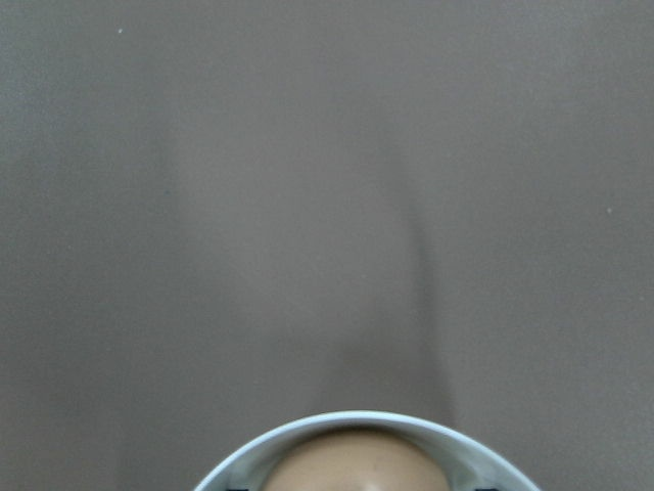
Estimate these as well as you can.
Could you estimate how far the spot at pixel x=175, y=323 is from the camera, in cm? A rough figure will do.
I'd estimate 18 centimetres.
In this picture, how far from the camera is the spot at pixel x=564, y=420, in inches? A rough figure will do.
It's 6 inches away.
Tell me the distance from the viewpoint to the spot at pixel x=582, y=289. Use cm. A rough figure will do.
Depth: 17 centimetres.
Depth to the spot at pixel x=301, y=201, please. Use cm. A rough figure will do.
18 centimetres or so.
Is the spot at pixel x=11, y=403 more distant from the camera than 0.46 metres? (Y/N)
N
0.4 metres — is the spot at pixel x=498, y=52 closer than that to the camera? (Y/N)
Y
